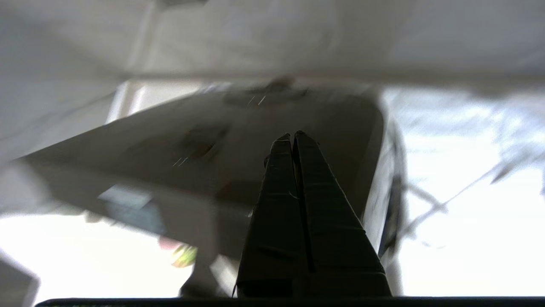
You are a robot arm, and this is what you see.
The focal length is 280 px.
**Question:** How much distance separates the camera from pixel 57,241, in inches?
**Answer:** 31.4 in

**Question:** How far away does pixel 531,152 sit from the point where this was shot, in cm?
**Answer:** 37.5 cm

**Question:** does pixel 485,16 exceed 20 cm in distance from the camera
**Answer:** yes

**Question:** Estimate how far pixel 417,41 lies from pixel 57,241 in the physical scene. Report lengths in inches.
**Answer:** 40.4 in

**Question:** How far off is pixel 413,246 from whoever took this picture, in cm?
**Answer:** 42.0 cm

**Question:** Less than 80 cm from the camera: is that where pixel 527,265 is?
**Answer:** yes

